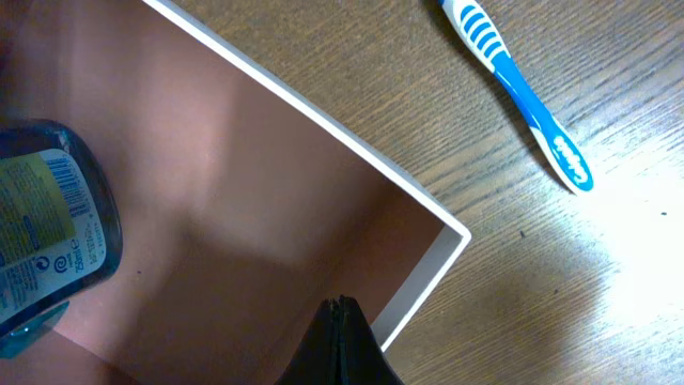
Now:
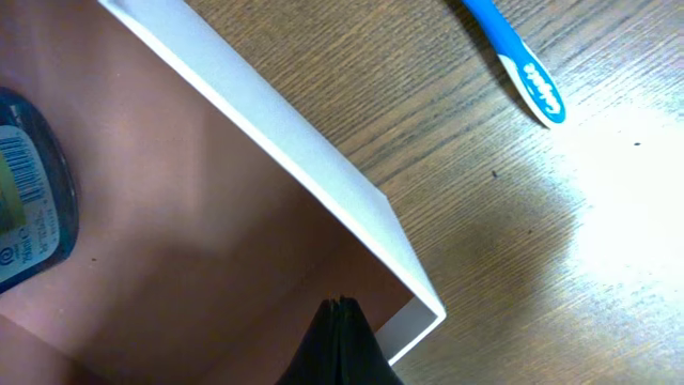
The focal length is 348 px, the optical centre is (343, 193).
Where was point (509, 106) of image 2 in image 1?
[538, 172]
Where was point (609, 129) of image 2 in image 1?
[635, 198]
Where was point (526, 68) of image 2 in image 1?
[555, 141]
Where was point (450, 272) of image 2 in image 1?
[475, 325]
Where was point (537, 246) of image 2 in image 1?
[562, 306]
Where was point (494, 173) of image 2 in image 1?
[522, 233]
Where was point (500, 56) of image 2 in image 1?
[531, 127]
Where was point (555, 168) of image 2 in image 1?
[581, 232]
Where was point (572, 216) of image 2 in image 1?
[598, 279]
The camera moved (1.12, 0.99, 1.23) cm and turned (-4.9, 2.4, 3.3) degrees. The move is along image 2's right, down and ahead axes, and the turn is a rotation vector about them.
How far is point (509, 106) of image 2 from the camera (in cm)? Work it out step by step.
In image 1: (538, 172)
Lens distortion: small
Without the rotation = (538, 172) rotated by (4.9, -2.4, -3.3) degrees = (519, 132)
Disparity in y = 132 - 106 = 26 px
Pixels from centre = 132 - 193 = -61 px
Depth = (focal length * move down - pixels from centre * move ahead) / disparity = (348 * 0.99 - (-61) * 1.23) / 26 = (344.52 - (-75.03)) / 26 = 419.55 / 26 = 16.1 cm
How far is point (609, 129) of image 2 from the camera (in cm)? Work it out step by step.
In image 1: (635, 198)
Lens distortion: small
Without the rotation = (635, 198) rotated by (4.9, -2.4, -3.3) degrees = (611, 153)
Disparity in y = 153 - 129 = 24 px
Pixels from centre = 153 - 193 = -40 px
Depth = (focal length * move down - pixels from centre * move ahead) / disparity = (348 * 0.99 - (-40) * 1.23) / 24 = (344.52 - (-49.2)) / 24 = 393.72 / 24 = 16.4 cm
